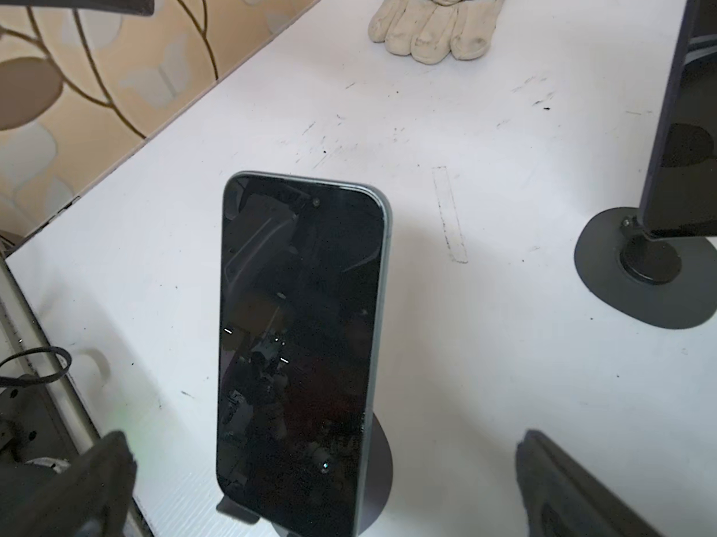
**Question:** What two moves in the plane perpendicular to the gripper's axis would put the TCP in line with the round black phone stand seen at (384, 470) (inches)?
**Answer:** 1.5 to the right, 5.1 down

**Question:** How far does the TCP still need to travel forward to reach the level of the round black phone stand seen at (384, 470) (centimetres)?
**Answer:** 8.6

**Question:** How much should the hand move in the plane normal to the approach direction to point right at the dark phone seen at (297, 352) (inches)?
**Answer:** 0.4 to the left, 0.9 down

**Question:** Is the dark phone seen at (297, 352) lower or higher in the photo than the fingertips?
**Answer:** higher

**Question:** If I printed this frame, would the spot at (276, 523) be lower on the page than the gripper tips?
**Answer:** yes

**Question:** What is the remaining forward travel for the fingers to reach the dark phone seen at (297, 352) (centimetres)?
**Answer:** 6.0

